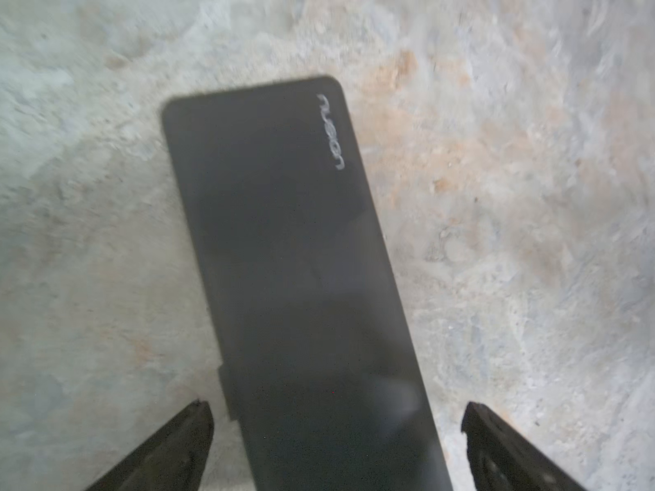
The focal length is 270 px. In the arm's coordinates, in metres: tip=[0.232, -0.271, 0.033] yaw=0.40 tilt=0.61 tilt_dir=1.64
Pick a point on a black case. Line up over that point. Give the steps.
Black case: at (322, 381)
Going straight down, the gripper lands at: (330, 392)
Offset right in the image ≈ -0.003 m
Offset up in the image ≈ 0.004 m
Image right, in the arm's axes = (cos(yaw), sin(yaw)) = (cos(0.40), sin(0.40)) = (0.921, 0.389)
Image up, in the arm's axes = (-sin(yaw), cos(yaw)) = (-0.389, 0.921)
Move = offset right * image right + offset up * image up = -0.003 * (0.921, 0.389) + 0.004 * (-0.389, 0.921) = (-0.004, 0.003) m
New position = tip + move = (0.232, -0.271) + (-0.004, 0.003) = (0.228, -0.268) m
Distance to move = sqrt((-0.004)^2 + 0.003^2) = 0.005 m
Lined up already (within 0.02 m)? 0.005 < 0.02, so yes
